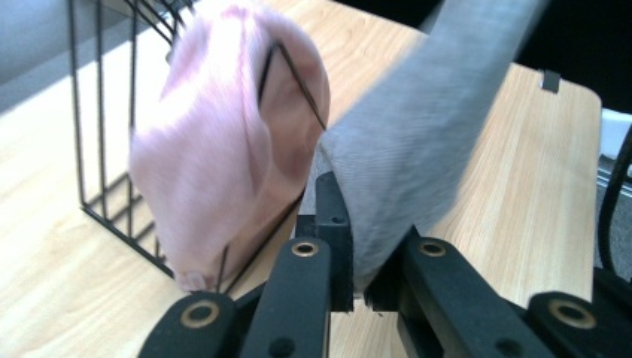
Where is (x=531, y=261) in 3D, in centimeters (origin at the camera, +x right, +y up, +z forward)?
(19.4, -7.5, 29.0)

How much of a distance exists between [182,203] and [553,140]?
0.414m

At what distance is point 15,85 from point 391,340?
62.16 inches

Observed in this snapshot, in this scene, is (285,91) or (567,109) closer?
(285,91)

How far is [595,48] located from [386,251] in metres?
1.401

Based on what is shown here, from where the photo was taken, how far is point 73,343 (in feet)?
0.764

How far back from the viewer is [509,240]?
30.1 cm

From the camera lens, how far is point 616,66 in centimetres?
106.2

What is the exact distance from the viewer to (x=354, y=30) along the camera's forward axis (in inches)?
19.40

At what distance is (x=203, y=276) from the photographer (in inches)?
9.19

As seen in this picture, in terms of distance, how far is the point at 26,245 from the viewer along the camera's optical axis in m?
0.272

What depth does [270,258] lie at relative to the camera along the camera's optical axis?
27.8 cm

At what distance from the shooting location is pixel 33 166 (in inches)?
12.51

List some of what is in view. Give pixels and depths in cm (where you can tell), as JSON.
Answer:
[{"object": "black wire rack", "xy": [97, 149]}, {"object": "grey cloth", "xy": [418, 149], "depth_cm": 8.8}, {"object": "pink cloth", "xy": [216, 164], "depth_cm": 15.2}]

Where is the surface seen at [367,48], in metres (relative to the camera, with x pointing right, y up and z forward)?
(0.074, 0.189, 0.467)

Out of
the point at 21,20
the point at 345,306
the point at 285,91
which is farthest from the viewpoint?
the point at 21,20

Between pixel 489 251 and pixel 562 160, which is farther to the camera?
pixel 562 160

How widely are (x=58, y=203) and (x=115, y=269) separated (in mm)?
94
